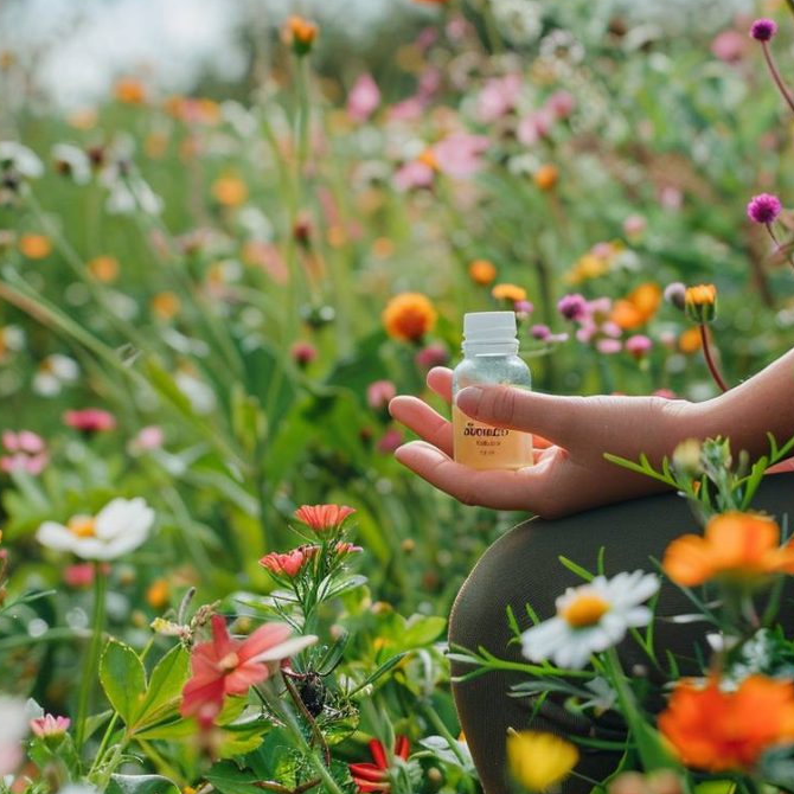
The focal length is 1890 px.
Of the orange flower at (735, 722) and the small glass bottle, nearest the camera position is the orange flower.
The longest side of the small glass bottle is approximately 8.7 centimetres.
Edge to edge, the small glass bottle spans 4.3 centimetres.
